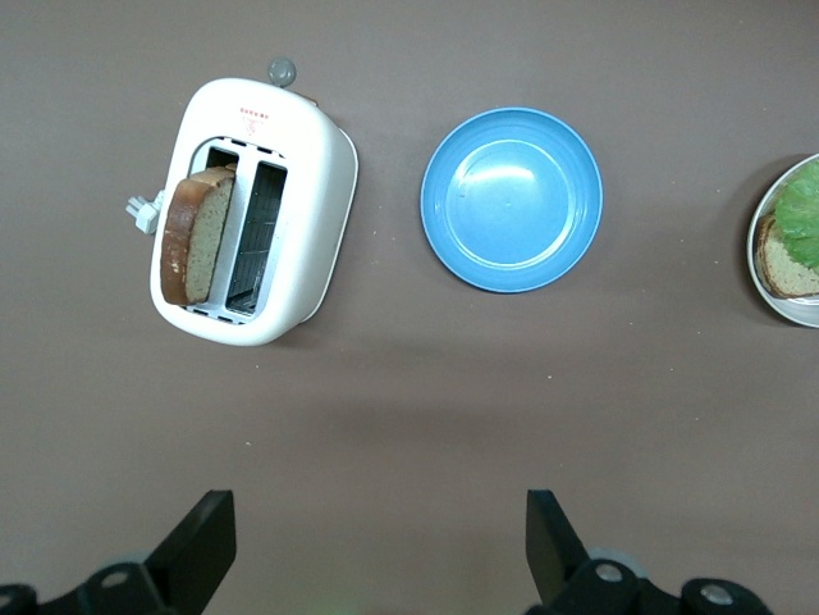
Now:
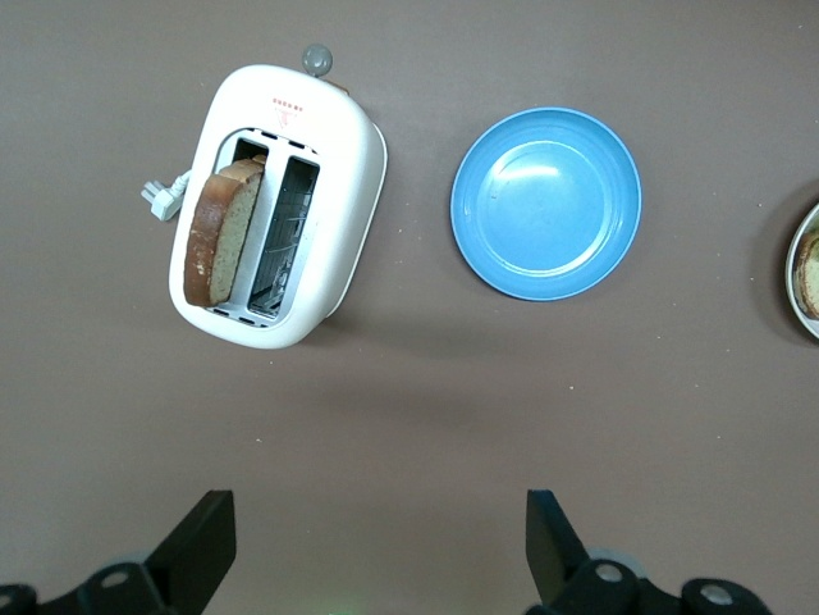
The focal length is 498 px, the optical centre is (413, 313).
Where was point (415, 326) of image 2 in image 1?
[394, 324]
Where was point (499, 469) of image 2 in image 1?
[484, 461]
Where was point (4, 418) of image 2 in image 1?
out of view
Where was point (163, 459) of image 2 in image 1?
[155, 467]
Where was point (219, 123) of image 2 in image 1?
[191, 134]
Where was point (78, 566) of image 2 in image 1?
[76, 580]
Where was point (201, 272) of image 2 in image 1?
[176, 270]
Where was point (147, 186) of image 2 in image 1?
[131, 201]
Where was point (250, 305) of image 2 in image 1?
[228, 305]
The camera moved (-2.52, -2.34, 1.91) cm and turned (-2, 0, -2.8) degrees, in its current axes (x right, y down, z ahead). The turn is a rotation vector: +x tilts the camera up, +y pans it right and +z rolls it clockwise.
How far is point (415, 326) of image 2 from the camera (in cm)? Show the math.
Match in image 1: (394, 324)
Lens distortion: small
With the camera's turn undone = (394, 324) rotated by (2, 0, 2.8) degrees = (394, 306)
Disparity in x = 394 - 415 = -21 px
Pixels from centre = 394 - 413 = -19 px
Depth = (focal length × move right - pixels from centre × move ahead) / disparity = (498 × (-2.52) - (-19) × 1.91) / (-21) = (-1254.96 - (-36.29)) / (-21) = -1218.67 / (-21) = 58.0 cm
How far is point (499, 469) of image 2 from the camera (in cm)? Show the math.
Match in image 1: (484, 461)
Lens distortion: small
With the camera's turn undone = (484, 461) rotated by (2, 0, 2.8) degrees = (476, 446)
Disparity in x = 476 - 499 = -23 px
Pixels from centre = 476 - 413 = 63 px
Depth = (focal length × move right - pixels from centre × move ahead) / disparity = (498 × (-2.52) - 63 × 1.91) / (-23) = (-1254.96 - 120.33) / (-23) = -1375.29 / (-23) = 59.8 cm
